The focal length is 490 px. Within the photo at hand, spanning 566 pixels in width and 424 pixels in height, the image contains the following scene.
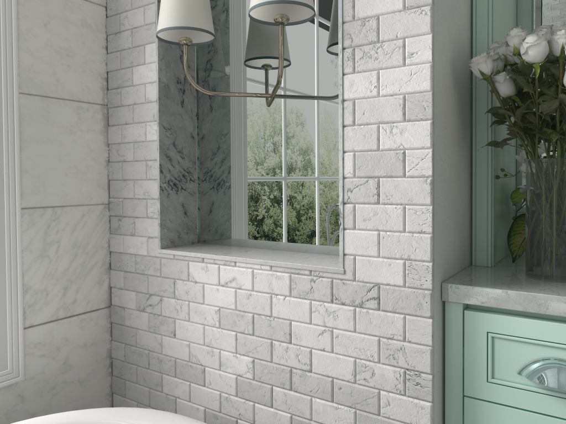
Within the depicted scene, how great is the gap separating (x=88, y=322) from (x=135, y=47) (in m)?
0.99

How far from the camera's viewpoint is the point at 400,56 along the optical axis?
1.18 metres

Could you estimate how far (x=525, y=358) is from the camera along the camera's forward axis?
112cm

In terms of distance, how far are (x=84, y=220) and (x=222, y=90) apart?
0.68 meters

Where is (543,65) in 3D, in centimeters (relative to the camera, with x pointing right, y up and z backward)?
(63, 30, -118)

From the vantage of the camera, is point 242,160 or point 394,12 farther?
point 242,160

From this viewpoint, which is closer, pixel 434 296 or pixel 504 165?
pixel 434 296

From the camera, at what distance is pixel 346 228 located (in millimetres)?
1277

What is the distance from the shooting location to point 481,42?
4.64 feet

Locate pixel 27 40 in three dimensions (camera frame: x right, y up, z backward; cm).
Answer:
(-82, 48, -157)

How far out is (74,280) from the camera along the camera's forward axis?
1.72m

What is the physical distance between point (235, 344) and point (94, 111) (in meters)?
0.97

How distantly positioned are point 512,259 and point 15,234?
1570 mm

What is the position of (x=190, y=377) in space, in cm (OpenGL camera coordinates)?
(-30, -61, -161)

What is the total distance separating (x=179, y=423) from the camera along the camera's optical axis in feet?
4.23

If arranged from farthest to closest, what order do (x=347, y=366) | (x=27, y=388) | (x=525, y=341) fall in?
(x=27, y=388) → (x=347, y=366) → (x=525, y=341)

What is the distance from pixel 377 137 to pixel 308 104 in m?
0.38

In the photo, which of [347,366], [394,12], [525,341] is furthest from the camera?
[347,366]

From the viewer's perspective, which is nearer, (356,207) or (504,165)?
(356,207)

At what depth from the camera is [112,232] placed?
182cm

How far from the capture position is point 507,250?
5.36 ft

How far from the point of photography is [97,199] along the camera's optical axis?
5.86 feet

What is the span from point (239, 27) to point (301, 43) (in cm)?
27
